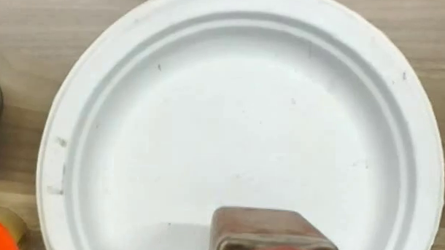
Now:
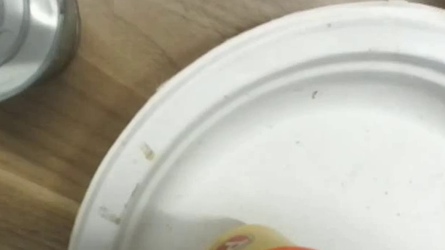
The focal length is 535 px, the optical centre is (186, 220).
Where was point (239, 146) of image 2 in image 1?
[127, 119]
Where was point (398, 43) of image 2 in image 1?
[186, 13]
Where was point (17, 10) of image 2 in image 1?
out of view
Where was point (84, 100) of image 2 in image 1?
[20, 129]
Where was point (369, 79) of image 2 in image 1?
[187, 43]
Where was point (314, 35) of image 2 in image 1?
[130, 31]
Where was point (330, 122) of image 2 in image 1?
[180, 80]
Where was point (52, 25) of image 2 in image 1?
out of view
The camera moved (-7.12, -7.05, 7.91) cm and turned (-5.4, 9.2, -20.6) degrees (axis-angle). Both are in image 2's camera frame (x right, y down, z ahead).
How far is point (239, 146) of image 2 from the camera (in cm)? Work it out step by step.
Match in image 1: (127, 119)
Lens distortion: small
With the camera's turn undone = (127, 119) rotated by (5.4, -9.2, 20.6) degrees = (88, 32)
Disparity in x = 88 - 239 = -151 px
Pixels from centre = 88 - 186 = -98 px
Depth = (focal length * move right - pixels from centre * move ahead) / disparity = (535 * (-7.12) - (-98) * 7.91) / (-151) = (-3809.2 - (-775.18)) / (-151) = -3034.02 / (-151) = 20.1 cm
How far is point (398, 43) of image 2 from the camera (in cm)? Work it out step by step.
Match in image 1: (186, 13)
Lens distortion: small
With the camera's turn undone = (186, 13) rotated by (5.4, -9.2, 20.6) degrees = (185, -48)
Disparity in x = 185 - 398 = -213 px
Pixels from centre = 185 - 186 = -1 px
Depth = (focal length * move right - pixels from centre * move ahead) / disparity = (535 * (-7.12) - (-1) * 7.91) / (-213) = (-3809.2 - (-7.91)) / (-213) = -3801.29 / (-213) = 17.8 cm
